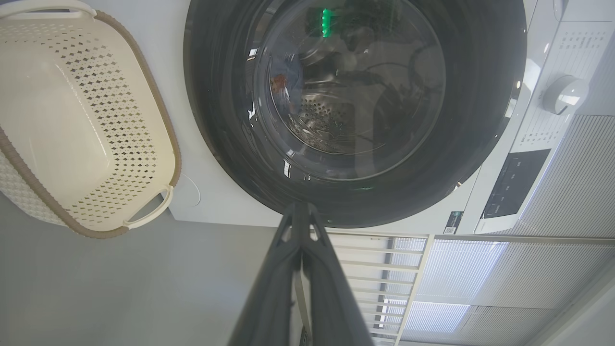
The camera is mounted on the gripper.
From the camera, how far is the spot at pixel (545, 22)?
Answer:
0.271 meters.
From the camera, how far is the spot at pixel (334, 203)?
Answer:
0.436 meters.
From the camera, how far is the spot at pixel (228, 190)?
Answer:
0.497 meters.
